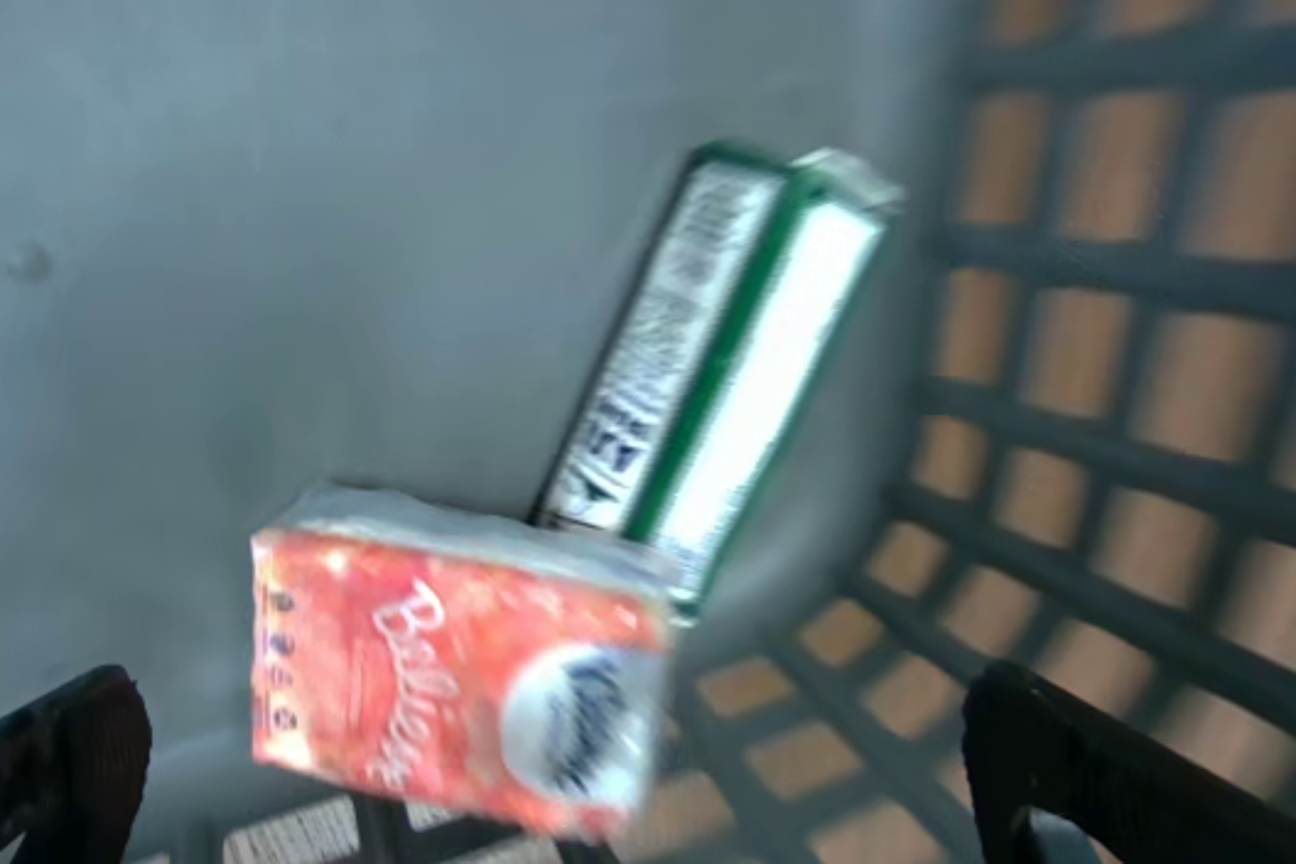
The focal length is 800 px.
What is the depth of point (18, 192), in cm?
12.3
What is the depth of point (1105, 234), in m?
0.145
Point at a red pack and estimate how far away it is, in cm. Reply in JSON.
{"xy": [467, 632], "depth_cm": 12.8}
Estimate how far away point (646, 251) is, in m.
0.167
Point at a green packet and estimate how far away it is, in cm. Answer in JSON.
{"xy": [767, 241], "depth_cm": 14.6}
